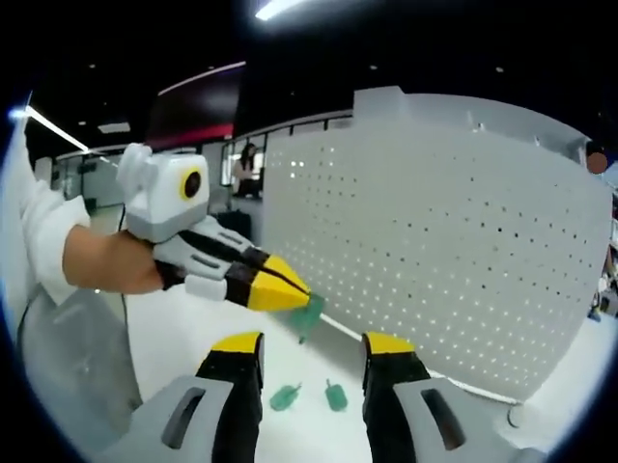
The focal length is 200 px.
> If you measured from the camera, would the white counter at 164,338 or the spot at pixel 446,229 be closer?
The spot at pixel 446,229
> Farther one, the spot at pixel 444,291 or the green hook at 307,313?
The spot at pixel 444,291
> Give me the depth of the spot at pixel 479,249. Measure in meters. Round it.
0.20 m
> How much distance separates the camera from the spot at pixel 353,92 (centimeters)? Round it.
247 cm
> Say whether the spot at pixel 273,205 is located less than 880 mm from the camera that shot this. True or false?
True
